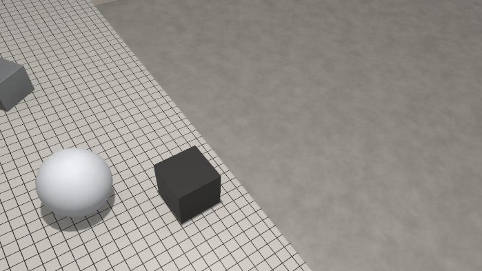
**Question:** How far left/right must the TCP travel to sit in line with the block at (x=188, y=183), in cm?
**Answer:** My estimate is 6.5 cm left.

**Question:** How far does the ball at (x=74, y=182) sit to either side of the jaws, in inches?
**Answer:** Close to 6.4 in left.

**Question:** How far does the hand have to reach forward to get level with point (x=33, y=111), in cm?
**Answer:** Still 31.2 cm.

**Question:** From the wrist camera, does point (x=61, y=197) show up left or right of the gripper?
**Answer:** Left, I think.

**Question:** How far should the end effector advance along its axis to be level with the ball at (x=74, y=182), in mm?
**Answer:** That'd be 180 mm.

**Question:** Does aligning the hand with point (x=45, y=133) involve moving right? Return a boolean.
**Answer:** False

